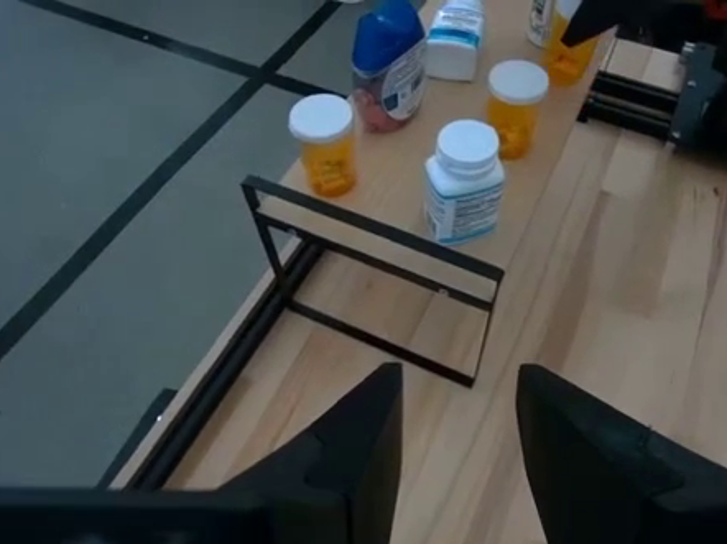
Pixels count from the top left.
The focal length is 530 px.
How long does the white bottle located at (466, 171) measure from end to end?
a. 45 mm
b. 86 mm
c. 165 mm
b.
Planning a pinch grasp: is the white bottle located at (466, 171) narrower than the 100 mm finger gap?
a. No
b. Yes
b.
